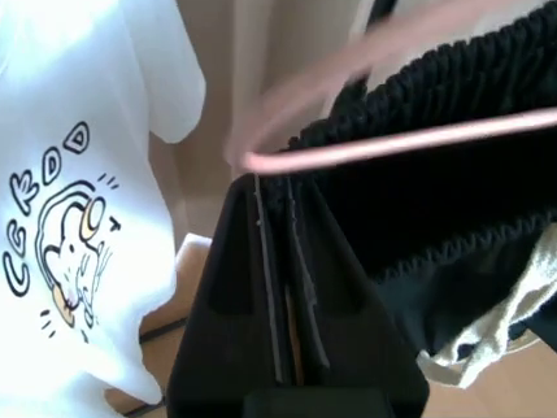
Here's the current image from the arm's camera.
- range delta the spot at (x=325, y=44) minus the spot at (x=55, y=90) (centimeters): 44.8
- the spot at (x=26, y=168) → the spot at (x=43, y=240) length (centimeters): 7.8
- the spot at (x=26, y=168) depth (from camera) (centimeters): 33.2
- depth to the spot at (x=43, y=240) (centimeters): 37.6
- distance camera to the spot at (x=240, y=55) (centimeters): 66.7
